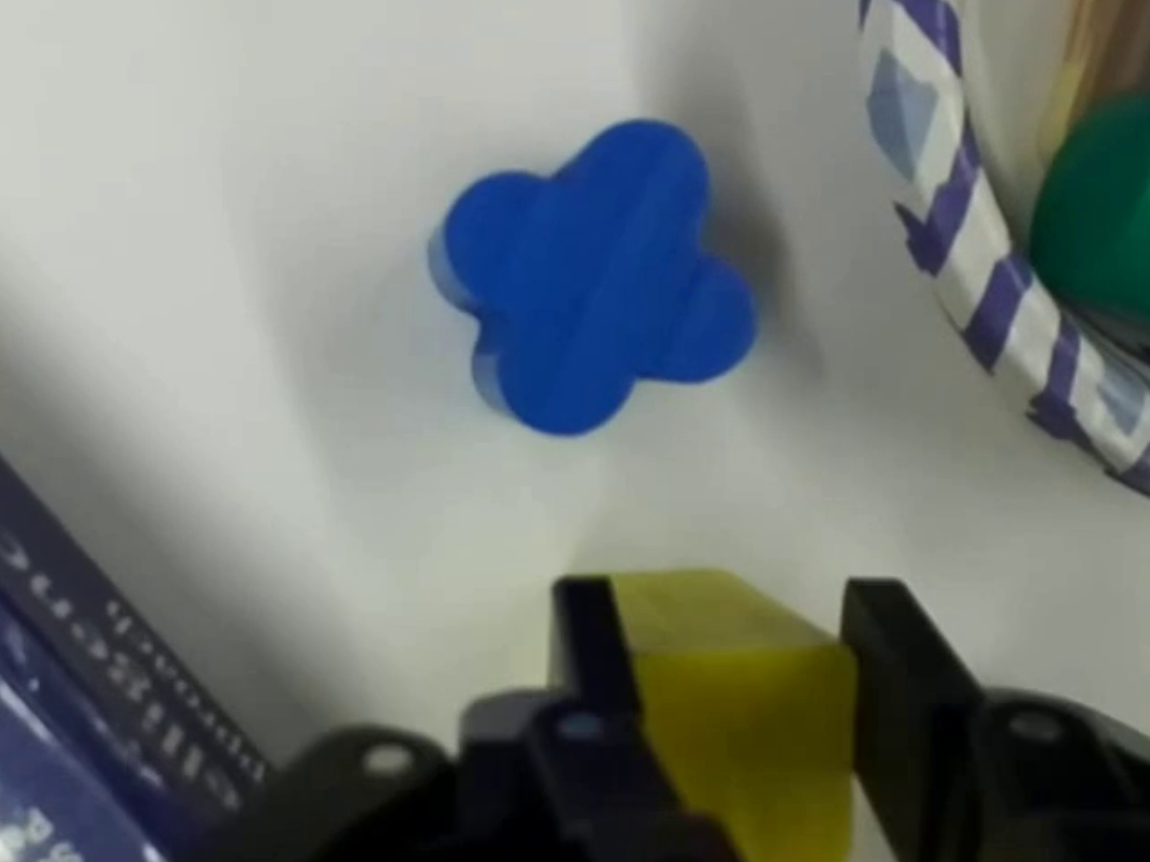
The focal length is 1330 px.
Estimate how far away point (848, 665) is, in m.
0.162
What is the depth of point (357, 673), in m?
0.225
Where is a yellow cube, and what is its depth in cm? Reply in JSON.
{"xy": [747, 749], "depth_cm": 16.2}
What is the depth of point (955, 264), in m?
0.186
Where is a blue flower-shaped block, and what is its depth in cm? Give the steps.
Pixel: (595, 281)
Endpoints: (478, 329), (704, 236)
Apparent span = √((704 − 478)² + (329 − 236)²) = 244 px
Actual span ≈ 3.4 cm
Distance from the camera = focal length × actual span ÷ apparent span = 1330 × 3.4 ÷ 244 = 18.5 cm
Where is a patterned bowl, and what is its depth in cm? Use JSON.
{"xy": [999, 308], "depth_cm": 18.7}
